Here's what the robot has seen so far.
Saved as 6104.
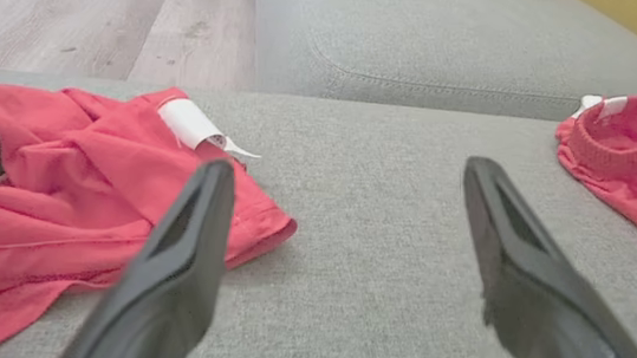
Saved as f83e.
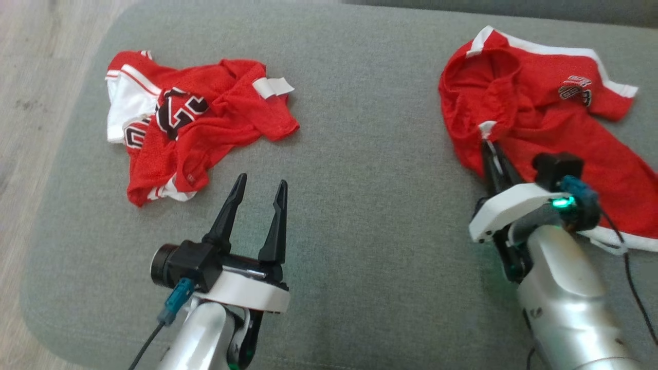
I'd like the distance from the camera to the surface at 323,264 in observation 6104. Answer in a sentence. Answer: The depth at the surface at 323,264 in observation 6104 is 25.3 cm.
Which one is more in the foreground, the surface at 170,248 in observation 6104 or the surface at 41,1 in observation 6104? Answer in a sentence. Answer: Checking the surface at 170,248 in observation 6104 against the surface at 41,1 in observation 6104, the one with less depth is the surface at 170,248 in observation 6104.
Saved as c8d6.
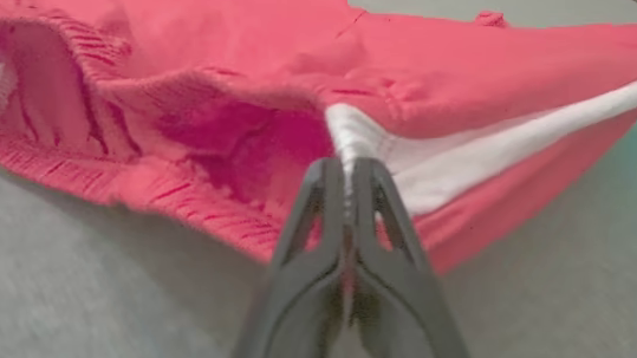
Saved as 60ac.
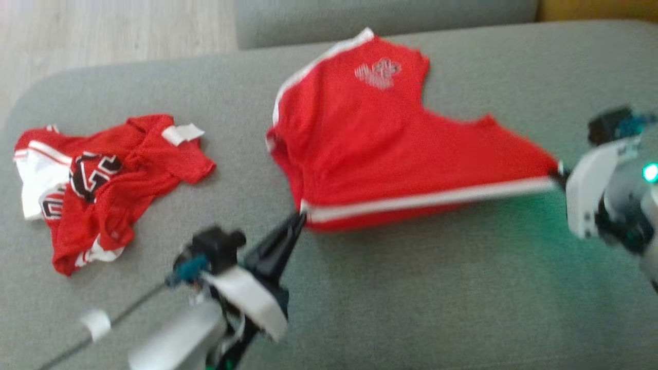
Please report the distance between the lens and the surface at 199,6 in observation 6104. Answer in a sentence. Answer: The distance from the camera to the surface at 199,6 in observation 6104 comes out to 169.7 cm.
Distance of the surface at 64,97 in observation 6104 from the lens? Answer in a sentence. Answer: The distance from the camera to the surface at 64,97 in observation 6104 is 27.8 cm.
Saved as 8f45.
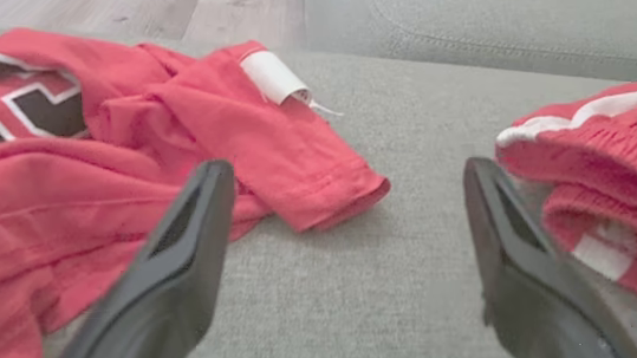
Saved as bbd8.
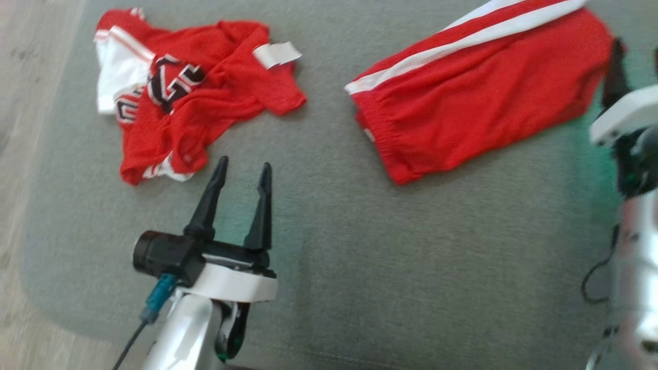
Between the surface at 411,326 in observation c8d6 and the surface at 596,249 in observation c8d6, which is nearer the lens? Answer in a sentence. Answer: When the surface at 596,249 in observation c8d6 and the surface at 411,326 in observation c8d6 are compared by distance to the camera, the closer is the surface at 411,326 in observation c8d6.
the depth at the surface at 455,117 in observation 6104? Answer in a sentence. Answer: The surface at 455,117 in observation 6104 lies at roughly 42.0 cm from the camera.
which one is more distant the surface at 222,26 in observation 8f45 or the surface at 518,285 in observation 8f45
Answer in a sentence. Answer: Between the surface at 222,26 in observation 8f45 and the surface at 518,285 in observation 8f45, the greater distance from the camera belongs to the surface at 222,26 in observation 8f45.
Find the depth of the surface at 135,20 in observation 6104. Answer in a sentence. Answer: The surface at 135,20 in observation 6104 appears at a camera distance of 151.8 cm.
